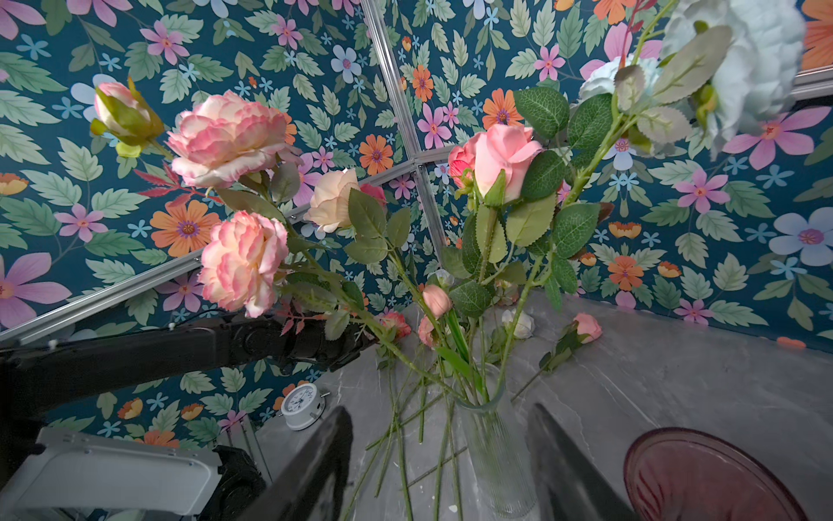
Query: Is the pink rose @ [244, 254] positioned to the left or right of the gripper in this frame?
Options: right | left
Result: left
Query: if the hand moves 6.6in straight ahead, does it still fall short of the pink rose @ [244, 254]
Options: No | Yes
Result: No
